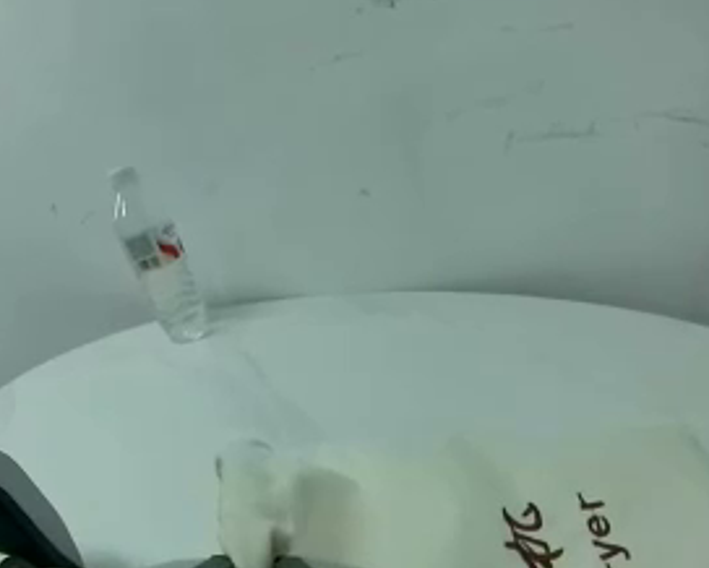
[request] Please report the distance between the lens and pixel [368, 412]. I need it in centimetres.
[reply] 30.7 centimeters
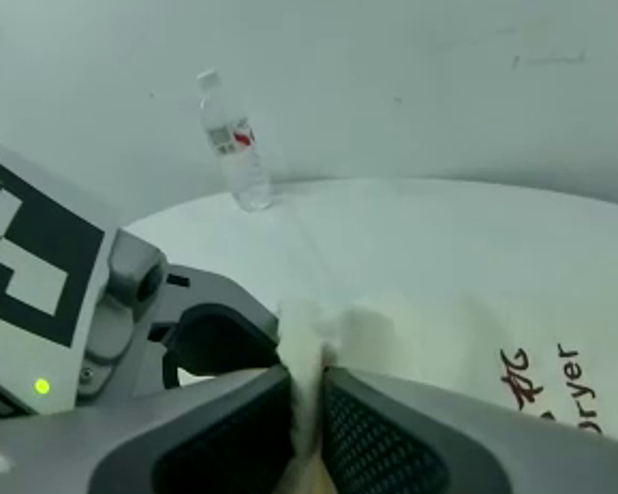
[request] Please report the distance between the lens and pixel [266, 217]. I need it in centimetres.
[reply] 50.4 centimeters
